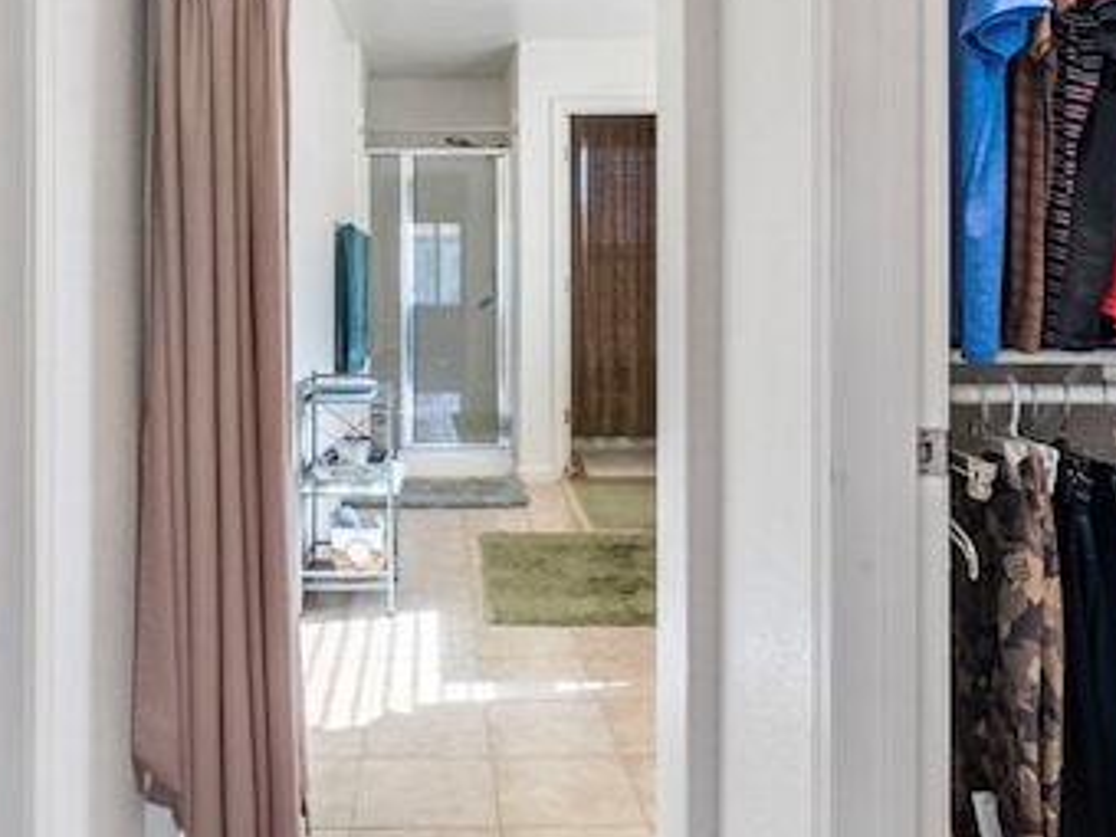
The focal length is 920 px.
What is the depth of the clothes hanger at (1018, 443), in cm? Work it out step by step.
Endpoints: (1021, 386), (1016, 488)
Physical size ≈ 13.6 cm
Apparent size = √((1021 - 1016)² + (488 - 386)²) = 102 px
Depth = focal length × physical size / apparent size = 920 × 13.6 / 102 = 122.7 cm
